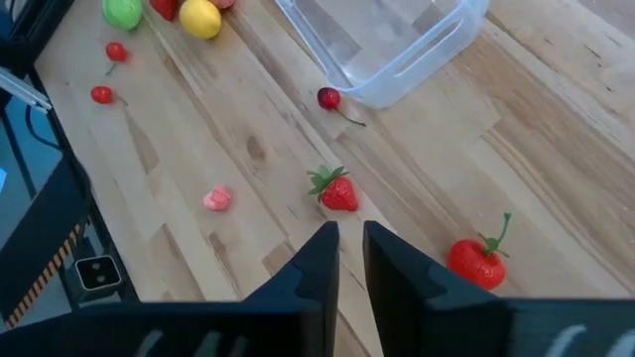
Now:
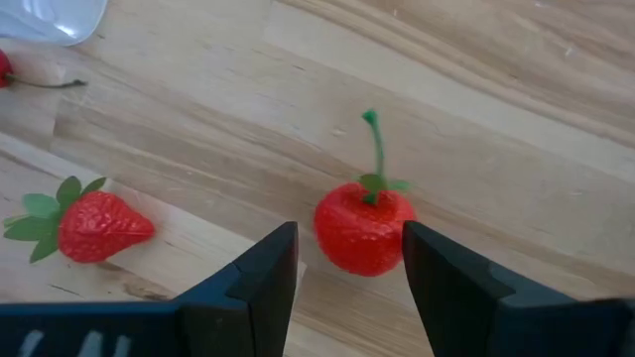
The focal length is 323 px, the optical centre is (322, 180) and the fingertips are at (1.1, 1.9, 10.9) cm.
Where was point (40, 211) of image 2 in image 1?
[323, 175]
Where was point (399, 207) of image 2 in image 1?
[499, 263]
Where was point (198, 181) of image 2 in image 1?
[393, 198]
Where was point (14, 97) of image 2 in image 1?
[328, 114]
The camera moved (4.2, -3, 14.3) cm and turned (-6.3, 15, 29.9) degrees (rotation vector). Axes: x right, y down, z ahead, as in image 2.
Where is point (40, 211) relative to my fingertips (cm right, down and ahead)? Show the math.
Match in image 1: (323, 175)
Lens distortion: small
Without the rotation = (323, 175) rotated by (6.3, -15, -29.9) degrees = (228, 162)
Shift in x = 228 - 40 = 188 px
Pixels from centre = 228 - 322 = -94 px
Depth = (focal length * move right - pixels from centre * move ahead) / shift = (323 * 4.2 - (-94) * 14.3) / 188 = (1356.6 - (-1344.2)) / 188 = 2700.8 / 188 = 14.4 cm
Right of the camera ≈ -12.8 cm
Down from the camera ≈ 1.4 cm
Offset = (right, down, depth) - fingertips = (-12.8, 1.4, 14.4) - (1.1, 1.9, 10.9) = (-13.9, -0.5, 3.5) cm
Between the fingers? no
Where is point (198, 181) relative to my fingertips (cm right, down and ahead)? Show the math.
Match in image 1: (393, 198)
Lens distortion: small
Without the rotation = (393, 198) rotated by (6.3, -15, -29.9) degrees = (302, 148)
Shift in x = 302 - 198 = 104 px
Pixels from centre = 302 - 322 = -20 px
Depth = (focal length * move right - pixels from centre * move ahead) / shift = (323 * 4.2 - (-20) * 14.3) / 104 = (1356.6 - (-286)) / 104 = 1642.6 / 104 = 15.8 cm
Right of the camera = (x - centre x) * depth / focal length = (198 - 322) * 15.8 / 323 = -6.1 cm
Down from the camera = (y - centre y) * depth / focal length = (181 - 180) * 15.8 / 323 = 0.0 cm
Offset = (right, down, depth) - fingertips = (-6.1, 0.0, 15.8) - (1.1, 1.9, 10.9) = (-7.2, -1.9, 4.9) cm
Between the fingers? no
